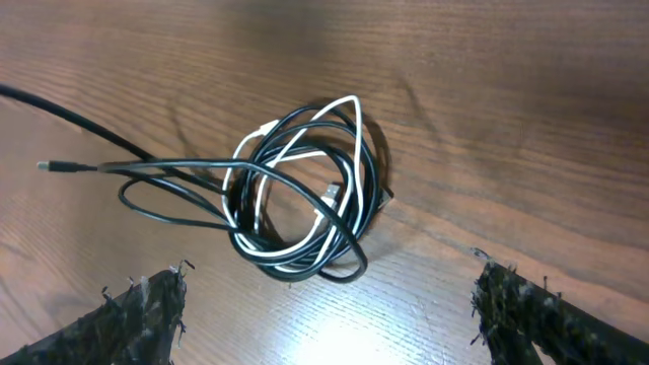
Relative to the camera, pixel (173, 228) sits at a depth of 33.6 cm.
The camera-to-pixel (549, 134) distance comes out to 20.7 cm.
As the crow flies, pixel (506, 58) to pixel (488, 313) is 19.6 cm.
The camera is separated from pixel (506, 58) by 22.3 cm.
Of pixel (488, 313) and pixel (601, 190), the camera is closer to pixel (488, 313).
